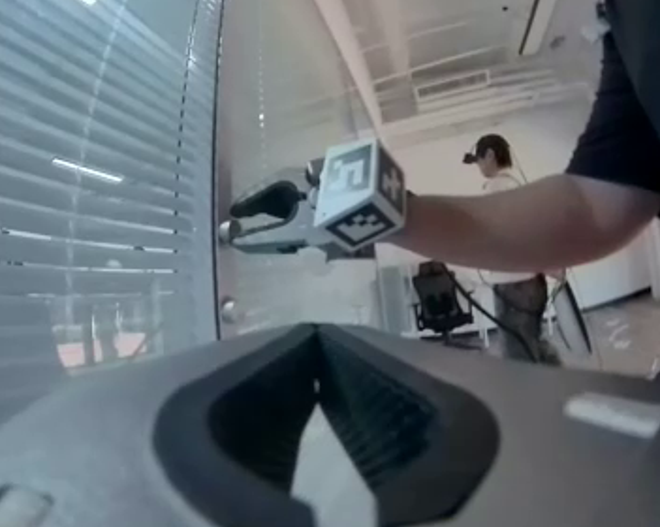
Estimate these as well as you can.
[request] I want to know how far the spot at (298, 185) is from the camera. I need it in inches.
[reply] 12 in.
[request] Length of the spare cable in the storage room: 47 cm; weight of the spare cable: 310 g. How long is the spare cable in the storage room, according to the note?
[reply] The spare cable is 47 cm long.
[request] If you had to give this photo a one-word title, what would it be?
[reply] Reaching
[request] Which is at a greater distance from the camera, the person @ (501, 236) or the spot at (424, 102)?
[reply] The spot at (424, 102).
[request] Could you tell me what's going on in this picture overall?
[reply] A bare arm reaches in from the right, with a gripper device at its end held up to a knob on a pale door or panel beside window blinds. Another gripper's dark jaws fill the bottom of the view. In the background, someone wearing a head-mounted device stands near a black chair in a bright, white room.
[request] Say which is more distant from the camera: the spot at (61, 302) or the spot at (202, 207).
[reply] The spot at (202, 207).
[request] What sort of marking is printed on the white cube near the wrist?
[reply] Black-and-white square marker patterns
